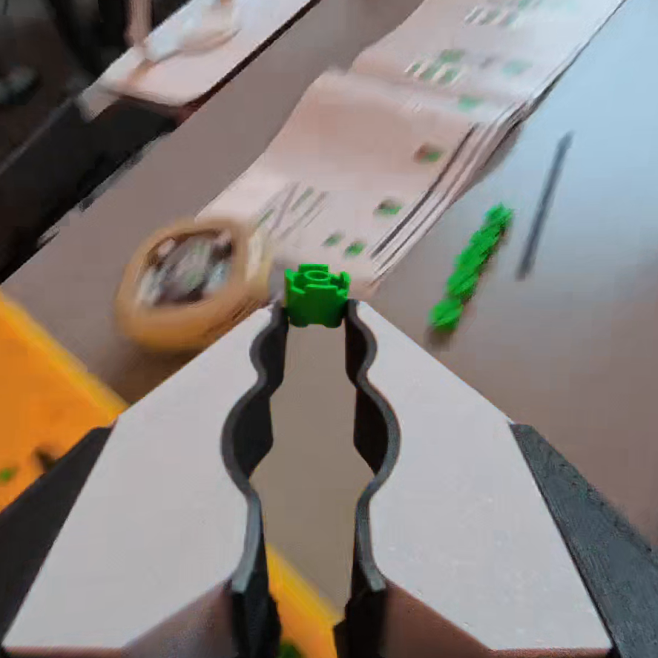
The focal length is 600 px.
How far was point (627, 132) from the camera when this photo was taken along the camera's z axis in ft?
1.38

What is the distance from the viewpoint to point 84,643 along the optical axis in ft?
0.20

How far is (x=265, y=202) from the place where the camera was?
473 mm

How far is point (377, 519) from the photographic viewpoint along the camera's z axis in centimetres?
7.7

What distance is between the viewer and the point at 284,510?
309 mm

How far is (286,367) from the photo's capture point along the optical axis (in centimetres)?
36.7

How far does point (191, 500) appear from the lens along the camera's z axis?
80mm
